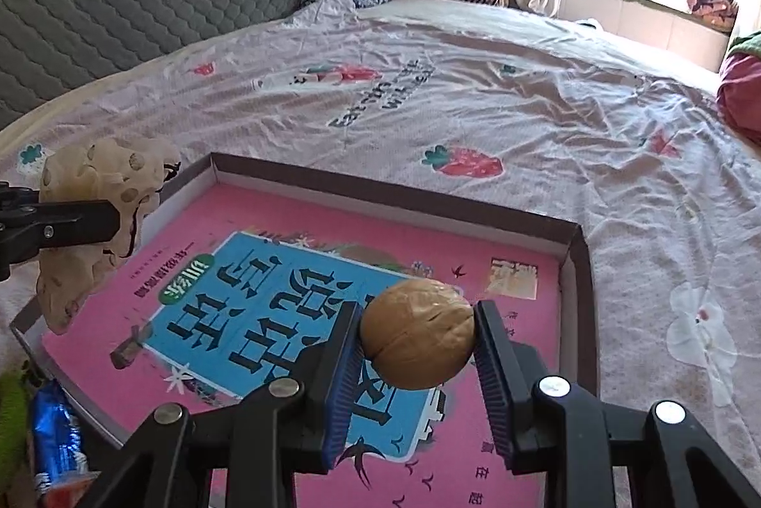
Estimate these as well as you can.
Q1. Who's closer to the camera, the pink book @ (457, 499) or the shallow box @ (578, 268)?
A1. The pink book.

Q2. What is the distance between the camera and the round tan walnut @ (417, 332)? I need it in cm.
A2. 10.0 cm.

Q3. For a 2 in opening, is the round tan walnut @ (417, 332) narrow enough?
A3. Yes.

